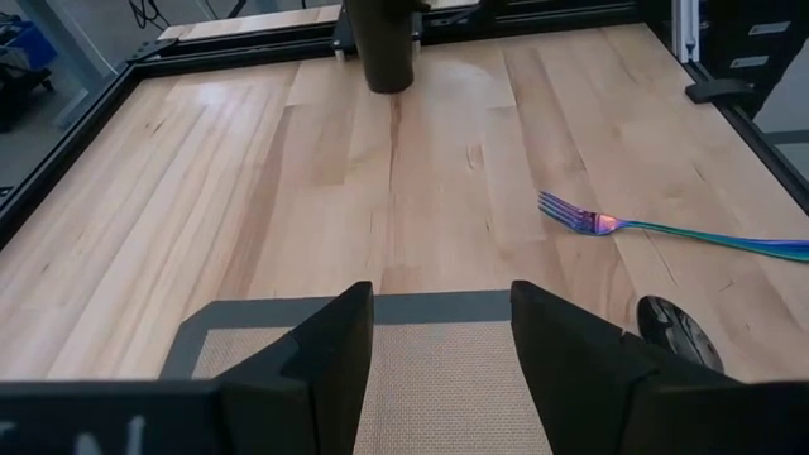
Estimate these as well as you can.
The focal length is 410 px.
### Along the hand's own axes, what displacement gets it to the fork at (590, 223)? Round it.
The fingertips will meet the fork at (590, 223) after a gripper-frame move of 0.14 m right, 0.05 m down and 0.22 m forward.

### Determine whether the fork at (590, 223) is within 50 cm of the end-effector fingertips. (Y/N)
Y

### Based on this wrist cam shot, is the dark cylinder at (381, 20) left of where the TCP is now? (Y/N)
Y

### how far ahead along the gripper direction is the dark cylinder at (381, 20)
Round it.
Something like 0.39 m.

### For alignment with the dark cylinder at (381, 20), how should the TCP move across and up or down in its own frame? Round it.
It's 0.04 m left and 0.12 m up in the gripper's frame.

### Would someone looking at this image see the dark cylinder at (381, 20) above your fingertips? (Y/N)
Y.

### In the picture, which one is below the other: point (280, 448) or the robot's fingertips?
In the picture, point (280, 448) is below the robot's fingertips.

